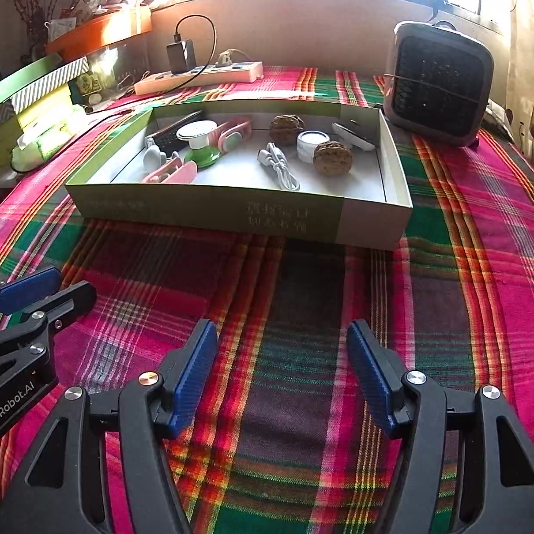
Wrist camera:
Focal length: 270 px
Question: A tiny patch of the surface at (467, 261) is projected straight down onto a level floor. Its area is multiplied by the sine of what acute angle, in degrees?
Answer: 90

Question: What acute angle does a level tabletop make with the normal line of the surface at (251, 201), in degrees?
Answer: 1

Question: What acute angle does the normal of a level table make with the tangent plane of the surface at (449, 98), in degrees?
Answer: 3

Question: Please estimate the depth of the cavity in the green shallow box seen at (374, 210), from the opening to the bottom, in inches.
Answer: 1.4

